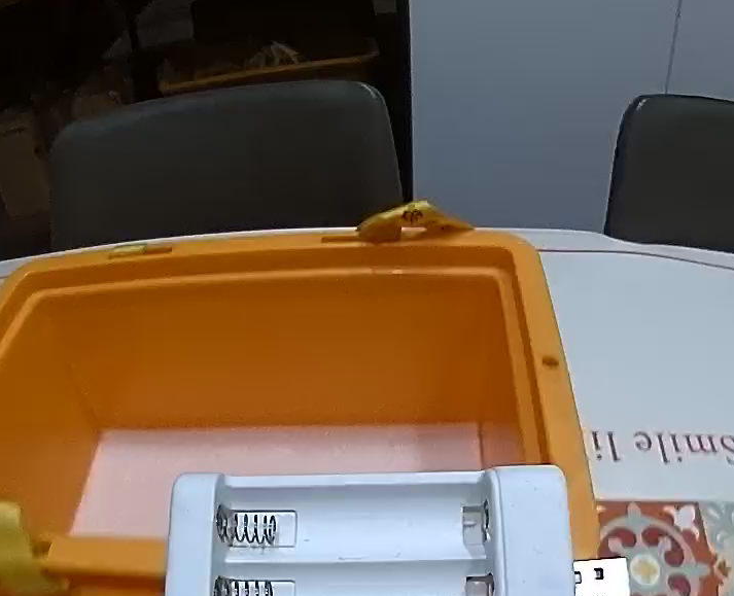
Which of the surface at (x=363, y=102) or the surface at (x=341, y=9) is the shorter distance from the camera?
The surface at (x=363, y=102).
Report the point-to-point distance between the surface at (x=602, y=144) and the surface at (x=341, y=9).
61.4 centimetres.
Give the depth of the surface at (x=546, y=259) relative to the camera.
55.3 centimetres.
the camera and the surface at (x=641, y=565) less than 20 centimetres apart?
No.
I want to know how far the surface at (x=602, y=144) is from the camera.
93.7 centimetres.
Looking at this photo, what's the depth of the surface at (x=359, y=273)?
32.3 centimetres.
From where this photo was taken, how far away is the surface at (x=82, y=395)?
37.9 centimetres.
